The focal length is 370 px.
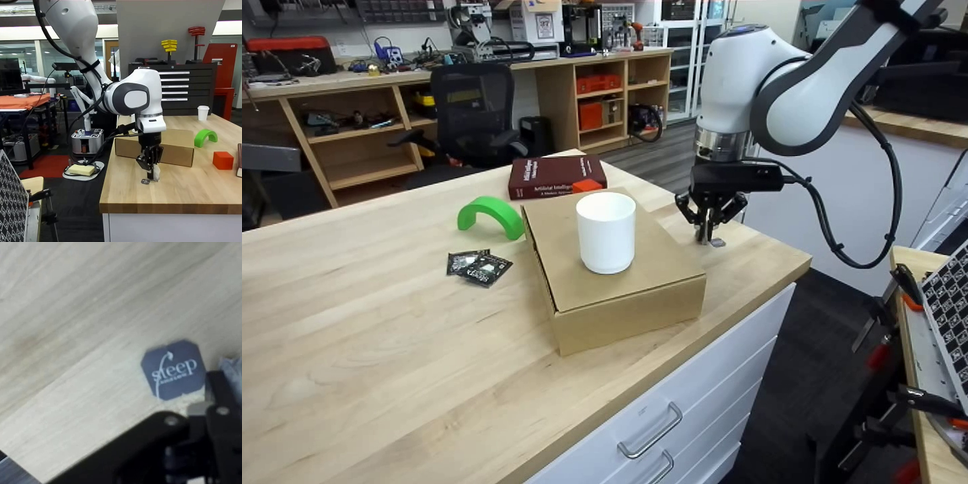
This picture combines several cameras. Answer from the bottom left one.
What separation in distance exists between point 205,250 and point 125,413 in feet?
0.287

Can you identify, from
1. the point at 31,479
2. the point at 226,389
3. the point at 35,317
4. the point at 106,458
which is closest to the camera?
the point at 106,458

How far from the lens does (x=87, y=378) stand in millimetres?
180

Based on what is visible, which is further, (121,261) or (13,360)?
(13,360)

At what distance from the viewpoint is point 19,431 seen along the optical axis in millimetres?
198

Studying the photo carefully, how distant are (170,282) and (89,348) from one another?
48 millimetres

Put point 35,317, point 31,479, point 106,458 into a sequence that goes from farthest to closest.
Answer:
point 31,479 > point 35,317 > point 106,458

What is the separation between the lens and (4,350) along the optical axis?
178mm

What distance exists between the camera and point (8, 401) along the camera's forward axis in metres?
0.190

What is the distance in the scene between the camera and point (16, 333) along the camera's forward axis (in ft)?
0.570

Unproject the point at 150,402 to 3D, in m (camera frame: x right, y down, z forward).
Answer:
(0.015, 0.019, 0.182)

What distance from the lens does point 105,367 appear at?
0.578ft

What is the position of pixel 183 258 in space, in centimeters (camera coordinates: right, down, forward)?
(2.6, -4.4, 15.0)

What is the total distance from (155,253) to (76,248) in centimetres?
3.2

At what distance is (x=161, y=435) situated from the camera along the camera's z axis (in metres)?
0.111

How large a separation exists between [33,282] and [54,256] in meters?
0.015

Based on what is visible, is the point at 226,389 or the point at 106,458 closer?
the point at 106,458

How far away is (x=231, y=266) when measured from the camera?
149 mm

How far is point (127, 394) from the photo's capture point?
0.181 m

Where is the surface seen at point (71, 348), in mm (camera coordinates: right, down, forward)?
(-22, -7, 174)

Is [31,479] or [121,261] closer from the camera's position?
[121,261]

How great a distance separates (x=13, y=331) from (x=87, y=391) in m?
0.043
